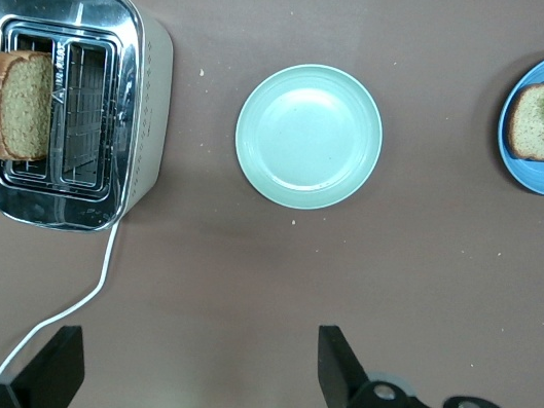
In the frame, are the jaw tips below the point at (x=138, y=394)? no
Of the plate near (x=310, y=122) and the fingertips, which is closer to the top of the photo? the plate near (x=310, y=122)
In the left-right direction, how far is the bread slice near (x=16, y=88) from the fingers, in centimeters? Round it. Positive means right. -18
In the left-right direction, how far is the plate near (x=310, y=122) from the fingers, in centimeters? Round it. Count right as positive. +12
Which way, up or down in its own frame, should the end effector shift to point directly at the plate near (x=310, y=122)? up
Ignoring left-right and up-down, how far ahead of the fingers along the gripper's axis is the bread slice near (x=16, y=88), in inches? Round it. 8
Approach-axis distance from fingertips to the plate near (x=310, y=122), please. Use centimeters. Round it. 40
